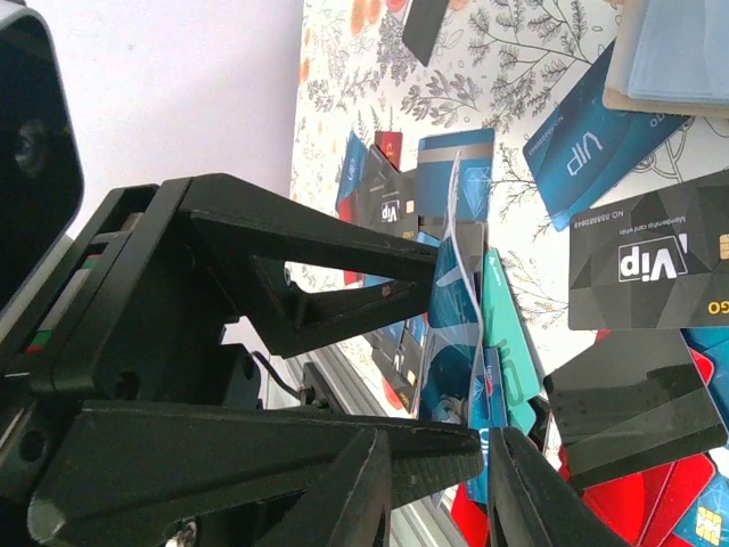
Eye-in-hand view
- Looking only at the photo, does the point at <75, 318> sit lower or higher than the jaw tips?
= Higher.
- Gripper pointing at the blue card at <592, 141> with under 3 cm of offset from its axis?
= No.
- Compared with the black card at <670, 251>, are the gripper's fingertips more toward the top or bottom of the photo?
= Bottom.
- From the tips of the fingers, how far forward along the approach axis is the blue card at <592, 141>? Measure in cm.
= 15.2
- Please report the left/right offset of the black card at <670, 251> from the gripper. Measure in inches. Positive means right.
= 3.3
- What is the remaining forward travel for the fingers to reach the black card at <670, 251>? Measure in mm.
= 100
